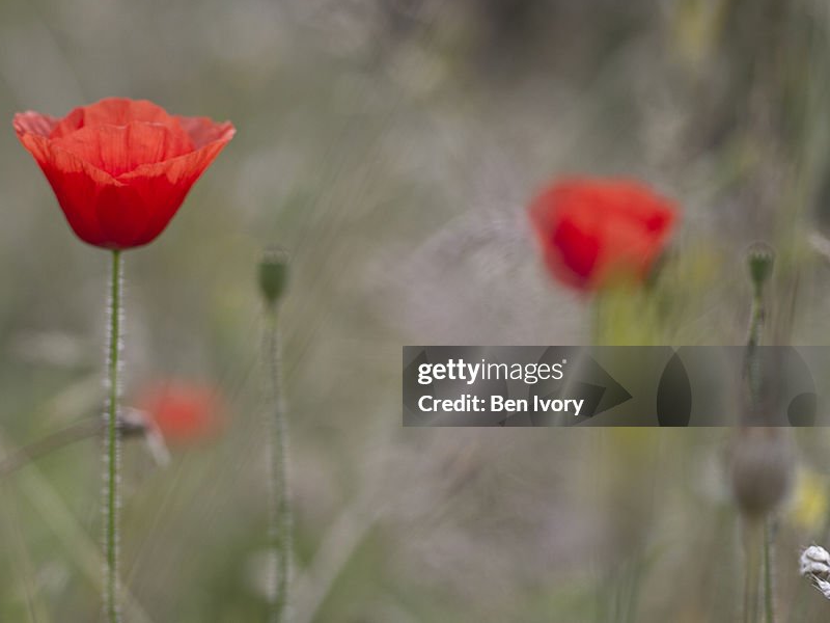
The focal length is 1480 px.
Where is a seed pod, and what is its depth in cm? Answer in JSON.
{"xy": [761, 469], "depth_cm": 34.9}
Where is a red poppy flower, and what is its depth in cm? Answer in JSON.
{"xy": [121, 165], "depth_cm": 42.2}
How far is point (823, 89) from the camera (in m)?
0.513
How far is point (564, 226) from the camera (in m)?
0.548
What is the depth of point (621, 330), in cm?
31.8
